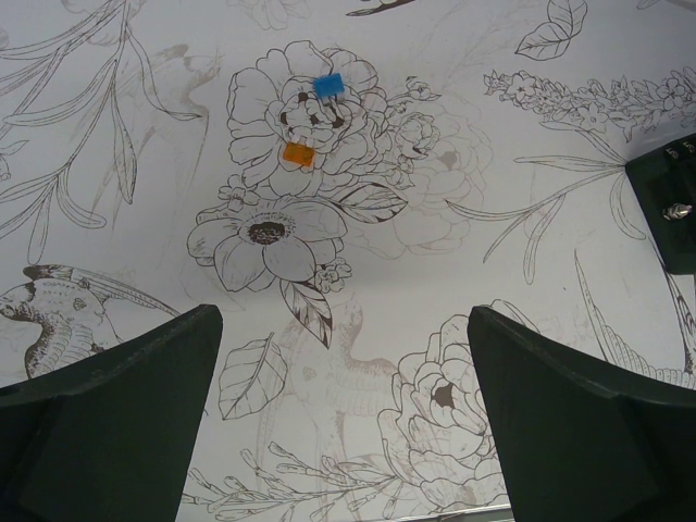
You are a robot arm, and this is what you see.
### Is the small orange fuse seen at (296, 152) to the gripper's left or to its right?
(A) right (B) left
B

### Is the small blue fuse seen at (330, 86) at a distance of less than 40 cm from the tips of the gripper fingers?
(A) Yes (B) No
A

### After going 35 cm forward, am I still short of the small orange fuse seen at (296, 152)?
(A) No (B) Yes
A

